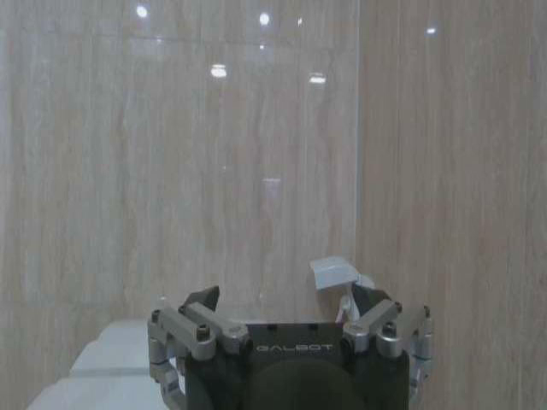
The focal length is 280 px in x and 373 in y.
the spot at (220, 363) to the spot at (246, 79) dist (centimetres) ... 78.9
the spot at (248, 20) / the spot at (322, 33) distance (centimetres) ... 22.7
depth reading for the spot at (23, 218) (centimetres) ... 79.5
